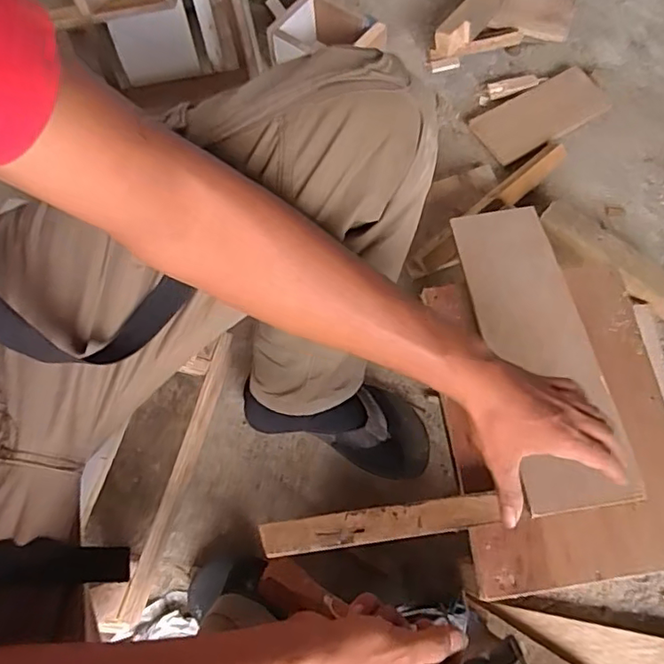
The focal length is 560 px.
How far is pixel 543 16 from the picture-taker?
3.336 ft

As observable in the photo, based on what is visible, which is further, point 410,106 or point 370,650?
point 410,106

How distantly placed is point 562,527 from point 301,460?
0.364 metres

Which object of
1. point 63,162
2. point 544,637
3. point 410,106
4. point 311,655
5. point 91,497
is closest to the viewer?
point 63,162

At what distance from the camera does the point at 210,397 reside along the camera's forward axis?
0.751 meters

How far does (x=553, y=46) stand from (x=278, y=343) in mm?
818

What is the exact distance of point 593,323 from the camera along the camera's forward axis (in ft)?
1.977

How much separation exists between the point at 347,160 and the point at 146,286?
0.173 meters

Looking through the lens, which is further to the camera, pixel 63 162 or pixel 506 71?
pixel 506 71

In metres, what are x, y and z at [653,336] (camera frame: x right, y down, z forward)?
(0.482, 0.007, 0.814)

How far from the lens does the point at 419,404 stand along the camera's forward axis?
798 mm

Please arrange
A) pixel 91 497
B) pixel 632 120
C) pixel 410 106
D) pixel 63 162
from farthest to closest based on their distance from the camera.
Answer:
pixel 632 120, pixel 91 497, pixel 410 106, pixel 63 162

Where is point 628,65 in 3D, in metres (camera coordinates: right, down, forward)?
(0.541, -0.485, 0.988)

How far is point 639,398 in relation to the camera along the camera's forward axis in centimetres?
57.6

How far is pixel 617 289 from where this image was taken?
1.957ft

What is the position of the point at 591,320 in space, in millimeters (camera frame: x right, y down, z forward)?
(286, -13, 602)

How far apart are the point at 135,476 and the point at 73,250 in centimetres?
45.8

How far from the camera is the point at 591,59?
993 millimetres

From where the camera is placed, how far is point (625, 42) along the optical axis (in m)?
1.001

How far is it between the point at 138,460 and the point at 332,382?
323 millimetres

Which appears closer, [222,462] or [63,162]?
[63,162]

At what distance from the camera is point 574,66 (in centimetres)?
96.9

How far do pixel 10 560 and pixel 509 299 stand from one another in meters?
0.504
